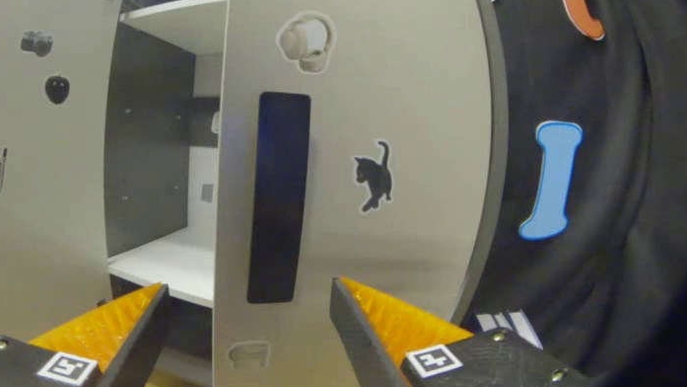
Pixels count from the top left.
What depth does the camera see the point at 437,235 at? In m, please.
Estimated at 0.286 m.
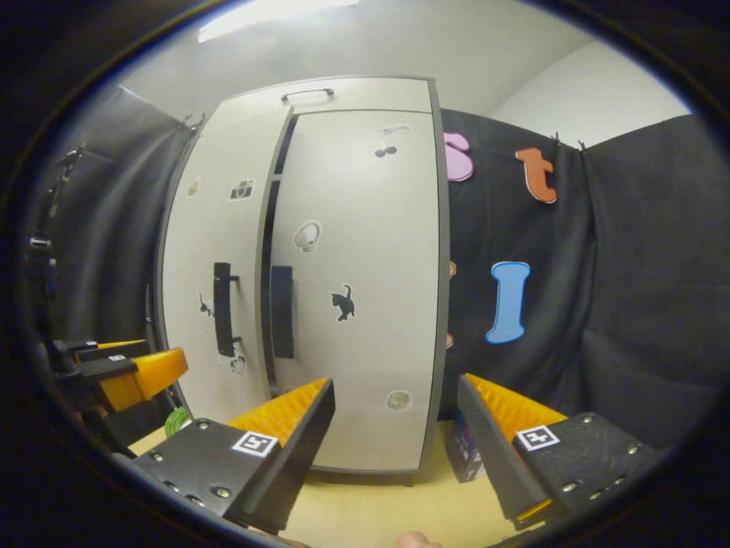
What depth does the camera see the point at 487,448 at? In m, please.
Estimated at 0.071 m.
